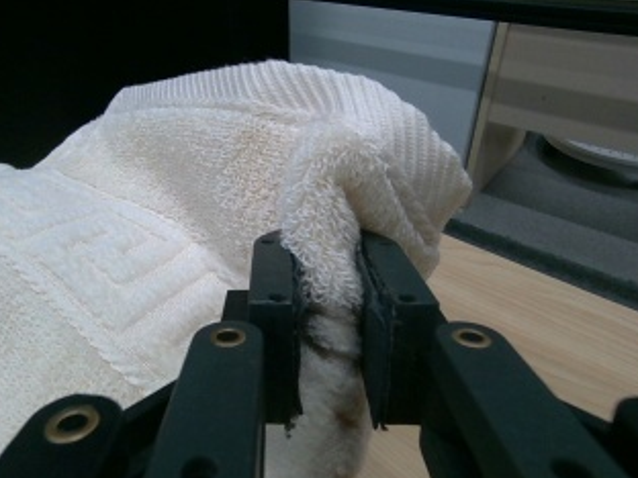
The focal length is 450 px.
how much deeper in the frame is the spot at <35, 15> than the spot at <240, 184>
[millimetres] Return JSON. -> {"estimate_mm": 631}
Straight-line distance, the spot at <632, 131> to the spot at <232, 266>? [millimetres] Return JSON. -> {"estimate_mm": 1351}
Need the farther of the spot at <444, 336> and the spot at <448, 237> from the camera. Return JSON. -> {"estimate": "spot at <448, 237>"}
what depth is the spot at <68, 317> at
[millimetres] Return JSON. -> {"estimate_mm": 102}
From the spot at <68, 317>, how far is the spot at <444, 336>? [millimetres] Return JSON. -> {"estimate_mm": 86}
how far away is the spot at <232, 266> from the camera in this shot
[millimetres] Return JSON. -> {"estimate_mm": 134}
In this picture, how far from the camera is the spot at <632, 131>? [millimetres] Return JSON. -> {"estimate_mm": 1177}
